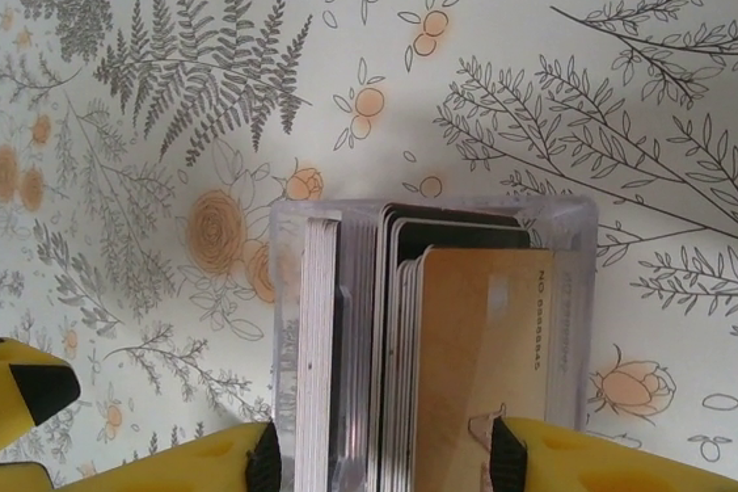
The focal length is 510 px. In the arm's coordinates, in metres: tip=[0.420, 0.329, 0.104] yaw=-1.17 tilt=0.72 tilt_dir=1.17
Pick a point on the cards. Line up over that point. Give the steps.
Cards: pixel (481, 353)
Going straight down, the gripper lands at: (395, 437)
Gap right in the picture ≈ 0.013 m
Gap up in the picture ≈ 0.014 m
Picture right, in the arm's axes = (cos(yaw), sin(yaw)) = (cos(-1.17), sin(-1.17)) = (0.390, -0.921)
Picture up, in the arm's axes = (-sin(yaw), cos(yaw)) = (0.921, 0.390)
Move = gap right * picture right + gap up * picture up = 0.013 * (0.390, -0.921) + 0.014 * (0.921, 0.390) = (0.018, -0.007) m
Target = tip + move = (0.420, 0.329) + (0.018, -0.007) = (0.438, 0.322) m
Length of the move = sqrt(0.018^2 + (-0.007)^2) = 0.019 m
Lined up before moving (within 0.02 m)? 0.019 < 0.02, so yes
